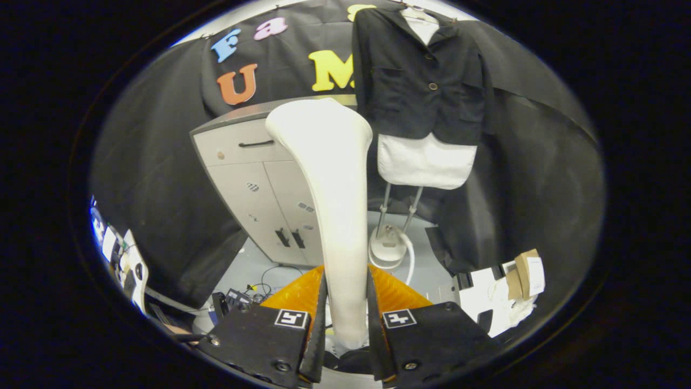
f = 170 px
[request] Estimate the distance from the camera to the white form at pixel <426, 158>. Answer in mm.
[reply] Depth: 472 mm.
[request] Give me the direct distance from the white form at pixel <426, 158> to the solid black jacket at pixel <421, 80>. Answer in mm.
[reply] I get 269 mm.
[request] how far away is the spot at pixel <432, 169> from the camera in this shot
Answer in mm.
[reply] That's 493 mm.
[request] Find the distance between the cabinet at pixel <254, 179> and the camera. Answer in mm.
[reply] About 477 mm from the camera.
[request] Looking at this photo, what's the depth of the solid black jacket at pixel <421, 80>? Answer in mm.
[reply] About 331 mm.
[request] what is the distance from camera to the spot at pixel <243, 236> minus the distance to the spot at pixel <395, 145>
Answer in mm.
[reply] It's 638 mm farther away.
[request] More than 570 mm between the camera and the spot at pixel <283, 265>?
[reply] Yes.
